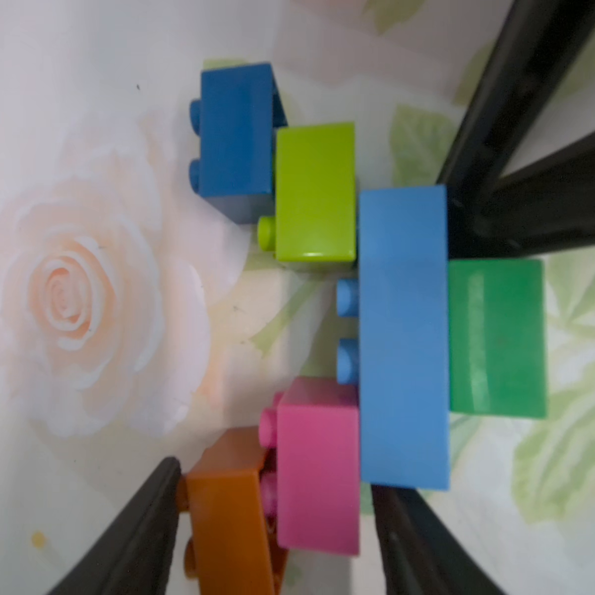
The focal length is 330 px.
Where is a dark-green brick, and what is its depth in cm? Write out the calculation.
Location: (496, 337)
Edge pixels: (496, 260), (498, 415)
Size in pixels = √((498 − 496)² + (415 − 260)²) = 155 px
Real size ≈ 3.2 cm
Distance = focal length × real size / size in pixels = 330 × 3.2 / 155 = 6.8 cm
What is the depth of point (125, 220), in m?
0.129
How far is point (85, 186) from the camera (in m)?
0.134
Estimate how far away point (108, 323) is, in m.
0.130
